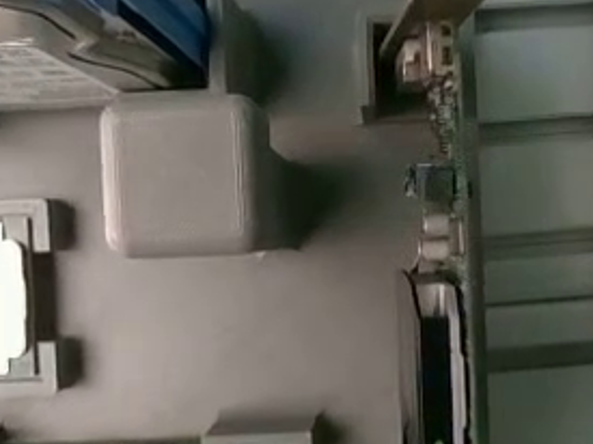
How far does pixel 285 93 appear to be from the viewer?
0.297 metres

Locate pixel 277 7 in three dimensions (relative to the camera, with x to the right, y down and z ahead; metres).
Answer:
(-0.006, -0.073, 0.298)

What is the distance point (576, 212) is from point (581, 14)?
0.227 ft

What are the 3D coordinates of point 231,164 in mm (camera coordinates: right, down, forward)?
(-11, -10, 155)

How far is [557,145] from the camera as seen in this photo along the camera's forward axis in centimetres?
28.8

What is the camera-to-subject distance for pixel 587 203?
0.287 meters

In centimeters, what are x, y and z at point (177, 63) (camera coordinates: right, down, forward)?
(-3.3, -4.5, 25.0)

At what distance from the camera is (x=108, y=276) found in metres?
0.302

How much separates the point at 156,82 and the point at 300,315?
92 mm

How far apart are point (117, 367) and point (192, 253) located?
156 millimetres

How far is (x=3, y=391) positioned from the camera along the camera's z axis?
29.3 centimetres

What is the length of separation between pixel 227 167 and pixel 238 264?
5.69 inches

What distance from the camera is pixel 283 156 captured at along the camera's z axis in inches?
11.67

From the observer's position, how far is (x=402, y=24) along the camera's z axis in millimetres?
210

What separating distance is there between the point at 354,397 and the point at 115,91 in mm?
127

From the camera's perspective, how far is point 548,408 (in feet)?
0.947

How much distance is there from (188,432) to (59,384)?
0.046 metres

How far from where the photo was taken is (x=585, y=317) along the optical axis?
11.29 inches
